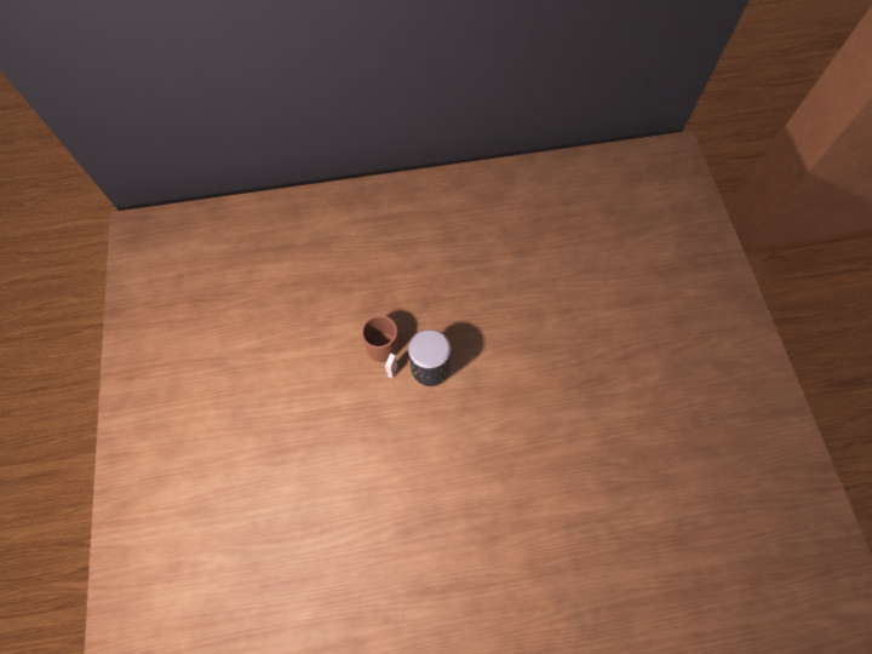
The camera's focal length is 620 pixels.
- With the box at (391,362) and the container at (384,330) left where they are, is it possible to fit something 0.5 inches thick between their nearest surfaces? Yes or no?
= No
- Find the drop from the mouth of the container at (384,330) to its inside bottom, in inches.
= 2.9
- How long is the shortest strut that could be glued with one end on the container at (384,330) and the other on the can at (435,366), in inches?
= 1.3
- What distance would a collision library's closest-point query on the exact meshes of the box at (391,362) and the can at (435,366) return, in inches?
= 1.1
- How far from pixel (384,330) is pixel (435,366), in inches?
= 6.8
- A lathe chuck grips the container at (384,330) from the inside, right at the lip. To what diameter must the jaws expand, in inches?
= 2.3
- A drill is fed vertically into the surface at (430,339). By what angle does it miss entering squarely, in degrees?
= 0
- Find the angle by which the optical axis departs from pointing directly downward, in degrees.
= 24
